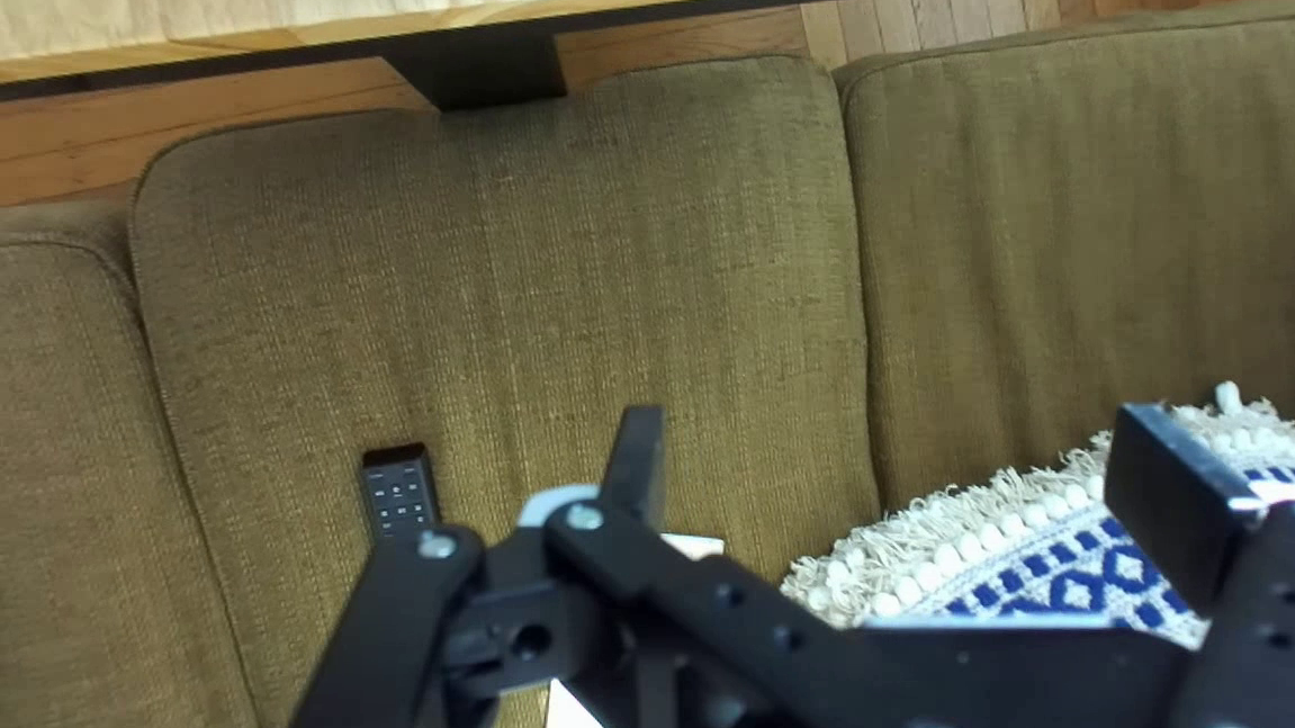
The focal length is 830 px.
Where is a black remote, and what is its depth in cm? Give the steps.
Location: (397, 481)
Opposite edges: (365, 497), (434, 485)
Size in the image = √((434 - 365)² + (497 - 485)²) = 70 px
Real size ≈ 5.1 cm
Distance from the camera = focal length · real size / size in the image = 830 · 5.1 / 70 = 60.5 cm
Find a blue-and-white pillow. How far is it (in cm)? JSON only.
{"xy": [1013, 546], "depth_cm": 62.1}
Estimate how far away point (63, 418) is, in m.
0.60
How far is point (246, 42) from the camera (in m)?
0.37
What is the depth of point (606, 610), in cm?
10.3
